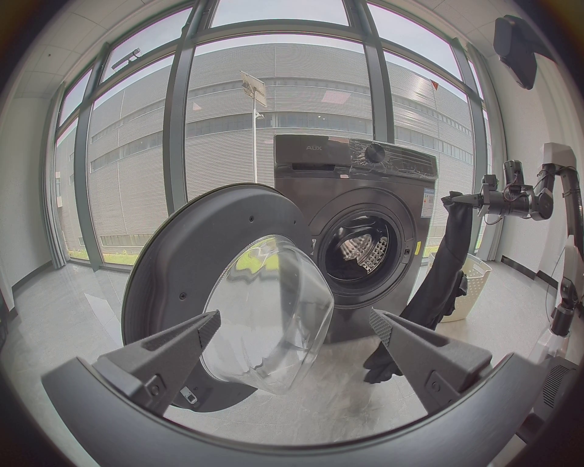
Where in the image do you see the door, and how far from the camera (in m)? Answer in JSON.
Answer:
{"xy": [207, 267], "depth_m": 0.161}

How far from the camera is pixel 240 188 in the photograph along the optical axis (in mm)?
207

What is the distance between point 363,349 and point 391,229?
1.836 feet

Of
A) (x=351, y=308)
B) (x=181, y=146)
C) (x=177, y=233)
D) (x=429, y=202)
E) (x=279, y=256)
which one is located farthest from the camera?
(x=181, y=146)

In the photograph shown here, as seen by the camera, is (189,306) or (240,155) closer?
(189,306)

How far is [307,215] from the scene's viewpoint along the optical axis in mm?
455

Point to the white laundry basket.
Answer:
(474, 296)

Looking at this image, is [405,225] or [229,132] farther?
[229,132]

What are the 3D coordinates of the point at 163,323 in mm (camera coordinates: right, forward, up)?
(-129, 119, -91)

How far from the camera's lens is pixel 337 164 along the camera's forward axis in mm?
407

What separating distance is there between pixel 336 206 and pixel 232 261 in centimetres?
35.7

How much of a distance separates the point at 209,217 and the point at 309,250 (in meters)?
0.300

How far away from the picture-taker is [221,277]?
0.180 metres

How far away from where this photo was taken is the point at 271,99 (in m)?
0.916

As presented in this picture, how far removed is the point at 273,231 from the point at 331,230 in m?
0.258

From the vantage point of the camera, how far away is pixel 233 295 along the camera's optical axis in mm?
198

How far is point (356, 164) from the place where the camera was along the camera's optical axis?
0.407 m

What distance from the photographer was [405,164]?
16.32 inches

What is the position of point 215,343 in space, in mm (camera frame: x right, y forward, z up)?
(-100, 171, -144)
